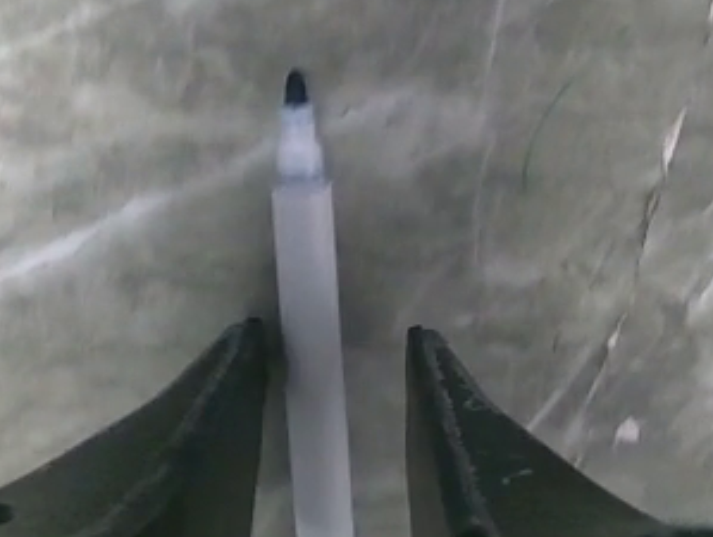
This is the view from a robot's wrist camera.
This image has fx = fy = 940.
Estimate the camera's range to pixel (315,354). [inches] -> Roughly 6.0in.
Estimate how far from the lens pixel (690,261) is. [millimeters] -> Roughly 165mm.
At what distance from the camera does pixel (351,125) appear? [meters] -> Roughly 0.143m.
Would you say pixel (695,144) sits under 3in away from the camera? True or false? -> False.
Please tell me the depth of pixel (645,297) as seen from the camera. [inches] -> Roughly 6.5in.
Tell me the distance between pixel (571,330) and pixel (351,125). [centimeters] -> Roughly 5.5cm.
